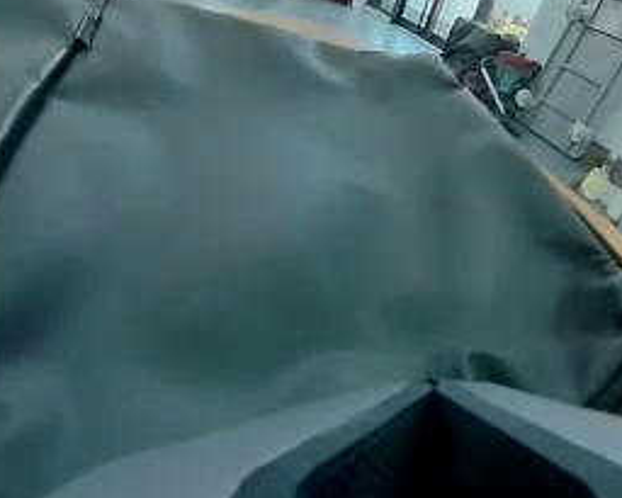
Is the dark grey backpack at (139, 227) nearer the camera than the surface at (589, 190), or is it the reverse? dark grey backpack at (139, 227)
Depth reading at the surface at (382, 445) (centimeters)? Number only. 8.3
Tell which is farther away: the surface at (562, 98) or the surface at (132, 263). surface at (562, 98)
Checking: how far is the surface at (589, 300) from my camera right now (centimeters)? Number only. 12.4
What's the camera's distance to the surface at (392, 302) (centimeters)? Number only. 14.6
